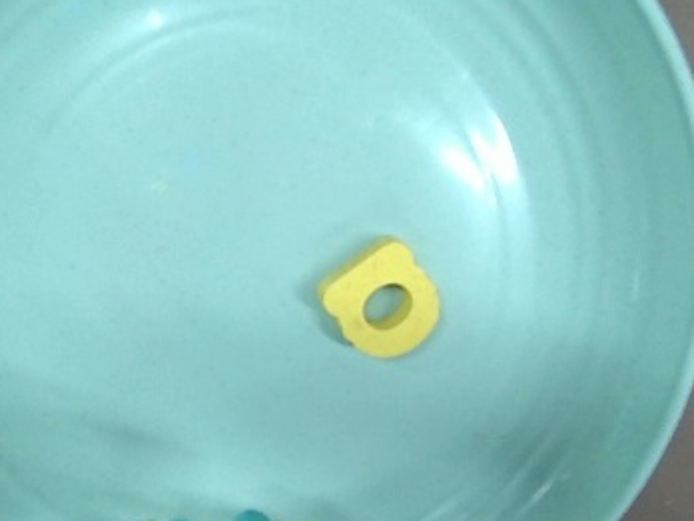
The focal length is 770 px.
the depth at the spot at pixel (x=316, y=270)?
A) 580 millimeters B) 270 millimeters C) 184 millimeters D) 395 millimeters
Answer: C
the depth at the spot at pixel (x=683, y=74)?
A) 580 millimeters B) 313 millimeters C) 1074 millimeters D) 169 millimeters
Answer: D
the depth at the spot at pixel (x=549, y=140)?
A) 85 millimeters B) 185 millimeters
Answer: B
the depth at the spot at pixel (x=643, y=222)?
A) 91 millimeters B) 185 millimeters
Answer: B
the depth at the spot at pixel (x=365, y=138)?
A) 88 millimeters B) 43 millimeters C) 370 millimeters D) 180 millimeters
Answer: D
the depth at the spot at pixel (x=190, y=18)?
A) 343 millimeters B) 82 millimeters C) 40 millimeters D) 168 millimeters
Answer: D
